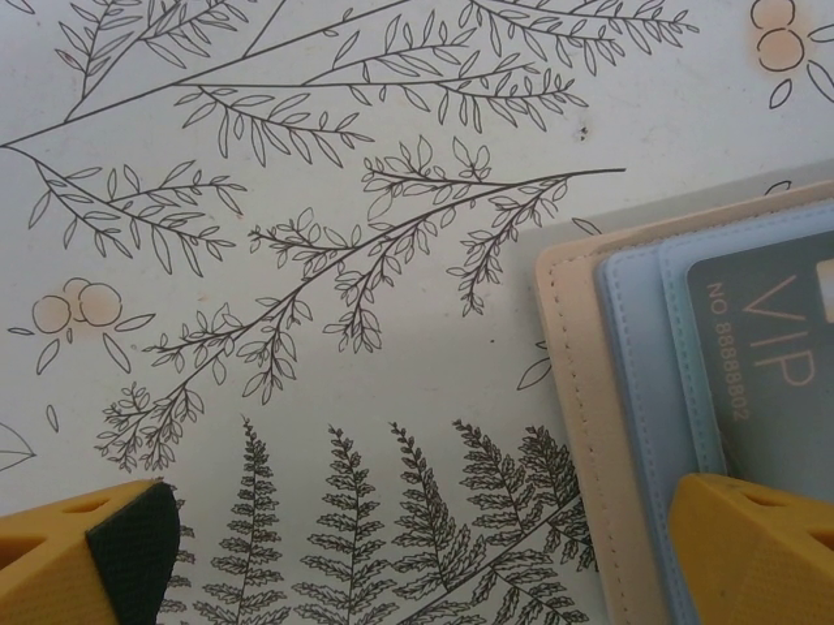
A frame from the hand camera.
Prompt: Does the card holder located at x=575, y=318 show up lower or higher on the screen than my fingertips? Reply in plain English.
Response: In the picture, the card holder located at x=575, y=318 appears higher than the fingertips.

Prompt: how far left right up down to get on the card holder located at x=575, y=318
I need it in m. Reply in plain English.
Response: 0.031 m to the right and 0.026 m up, then it's aligned.

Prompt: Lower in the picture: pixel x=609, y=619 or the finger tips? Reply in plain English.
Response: Pixel x=609, y=619 is lower in the picture.

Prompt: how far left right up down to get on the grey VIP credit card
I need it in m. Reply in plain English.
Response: 0.061 m to the right and 0.034 m up, then it's aligned.

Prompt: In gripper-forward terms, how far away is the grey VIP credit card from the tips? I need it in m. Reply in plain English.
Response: That'd be 0.015 m.

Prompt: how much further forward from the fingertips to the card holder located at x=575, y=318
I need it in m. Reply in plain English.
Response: 0.024 m along the approach axis.

